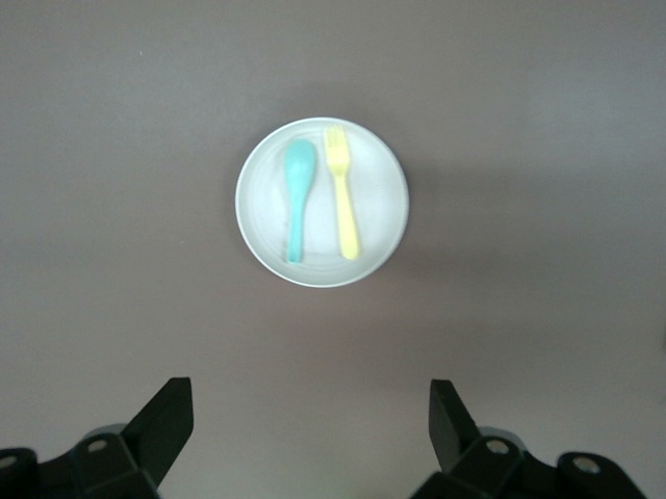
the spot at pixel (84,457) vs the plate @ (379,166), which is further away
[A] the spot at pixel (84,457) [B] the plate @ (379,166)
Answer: B
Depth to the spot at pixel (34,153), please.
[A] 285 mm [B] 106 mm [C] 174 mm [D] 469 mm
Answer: D
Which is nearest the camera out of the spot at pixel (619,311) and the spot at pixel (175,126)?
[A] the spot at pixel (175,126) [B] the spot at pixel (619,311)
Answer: A
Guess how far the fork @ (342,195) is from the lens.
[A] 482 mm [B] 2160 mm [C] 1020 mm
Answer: A
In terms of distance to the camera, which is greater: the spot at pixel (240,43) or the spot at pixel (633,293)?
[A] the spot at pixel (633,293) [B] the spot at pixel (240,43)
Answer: A
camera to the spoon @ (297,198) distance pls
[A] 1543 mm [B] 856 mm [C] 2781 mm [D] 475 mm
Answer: D
